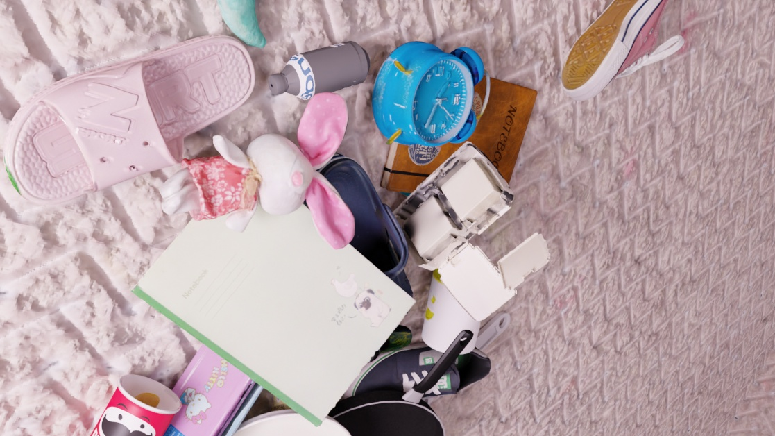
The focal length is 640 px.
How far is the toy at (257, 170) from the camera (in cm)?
61.9
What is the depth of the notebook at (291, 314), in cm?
68.4
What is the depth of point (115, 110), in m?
0.521
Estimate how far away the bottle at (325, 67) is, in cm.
65.2
